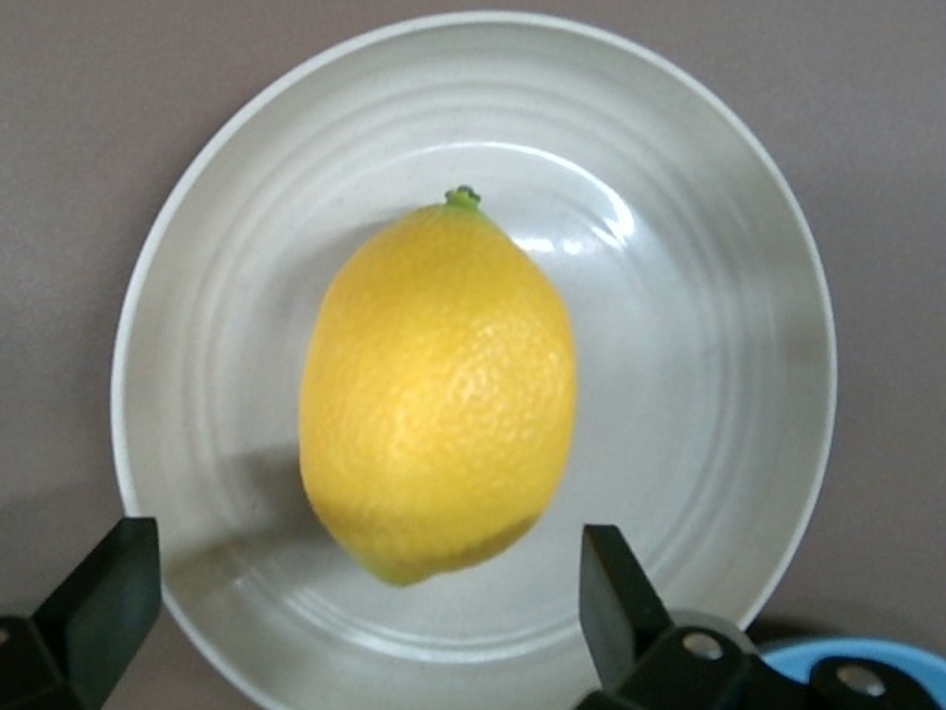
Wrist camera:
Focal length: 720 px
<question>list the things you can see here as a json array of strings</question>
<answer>["lemon", "off-white dish", "black gripper fingers", "blue rounded object", "grey-brown surface"]</answer>
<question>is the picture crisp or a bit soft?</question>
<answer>it's a bit soft, with some glare from a light above.</answer>
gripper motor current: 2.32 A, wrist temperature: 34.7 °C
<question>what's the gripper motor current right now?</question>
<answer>2.32 A</answer>
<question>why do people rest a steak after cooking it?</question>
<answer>resting lets the juices settle back into the meat so fewer run out when you cut it.</answer>
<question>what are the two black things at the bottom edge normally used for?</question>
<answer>gripping and picking things up</answer>
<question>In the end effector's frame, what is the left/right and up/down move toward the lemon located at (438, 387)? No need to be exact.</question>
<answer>Right: 15 mm and up: 44 mm</answer>
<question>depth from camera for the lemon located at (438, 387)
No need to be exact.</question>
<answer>About 141 mm</answer>
